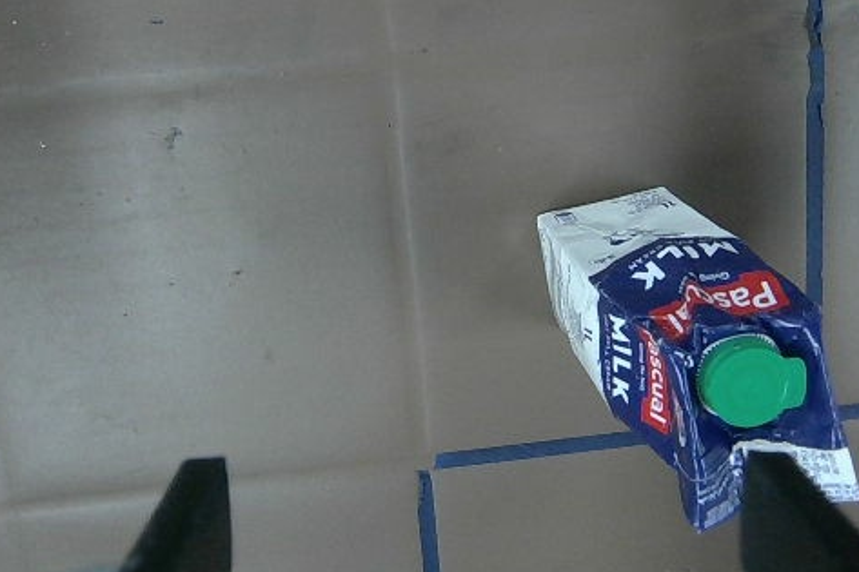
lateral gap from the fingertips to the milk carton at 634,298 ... 7.4 cm right
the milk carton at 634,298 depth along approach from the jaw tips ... 17.7 cm
